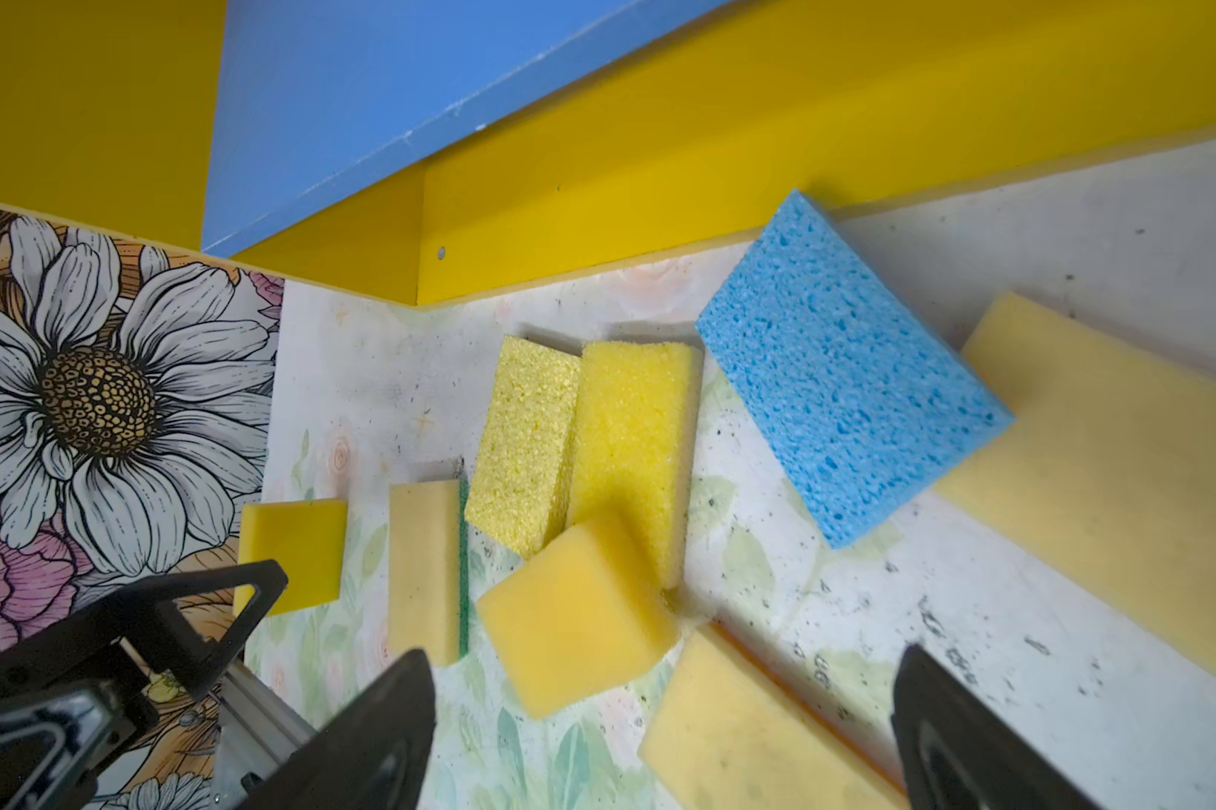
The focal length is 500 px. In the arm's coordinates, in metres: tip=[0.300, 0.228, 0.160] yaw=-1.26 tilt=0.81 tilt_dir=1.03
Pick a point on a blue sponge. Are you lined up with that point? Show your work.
Blue sponge: pixel (871, 407)
Where the gripper would land, going straight down: (852, 548)
Error right in the picture ≈ 0.017 m
Error up in the picture ≈ 0.054 m
Picture right, in the arm's axes = (cos(yaw), sin(yaw)) = (cos(-1.26), sin(-1.26)) = (0.306, -0.952)
Picture up, in the arm's axes = (-sin(yaw), cos(yaw)) = (0.952, 0.306)
Move = error right · picture right + error up · picture up = 0.017 · (0.306, -0.952) + 0.054 · (0.952, 0.306) = (0.057, 0.000) m
Target = tip + move = (0.300, 0.228) + (0.057, 0.000) = (0.357, 0.228) m
Distance to move = √(0.057² + 0.000²) = 0.057 m
Lined up (within 0.02 m)? 0.057 ≥ 0.02, so no
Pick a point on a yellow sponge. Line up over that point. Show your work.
Yellow sponge: pixel (515, 511)
Where the gripper would land, going straight down: (852, 548)
Error right in the picture ≈ -0.197 m
Error up in the picture ≈ 0.004 m
Picture right, in the arm's axes = (cos(yaw), sin(yaw)) = (cos(-1.26), sin(-1.26)) = (0.306, -0.952)
Picture up, in the arm's axes = (-sin(yaw), cos(yaw)) = (0.952, 0.306)
Move = error right · picture right + error up · picture up = -0.197 · (0.306, -0.952) + 0.004 · (0.952, 0.306) = (-0.056, 0.189) m
Target = tip + move = (0.300, 0.228) + (-0.056, 0.189) = (0.244, 0.417) m
Distance to move = √((-0.056)² + 0.189²) = 0.197 m
Lined up already (within 0.02 m)? 0.197 ≥ 0.02, so no
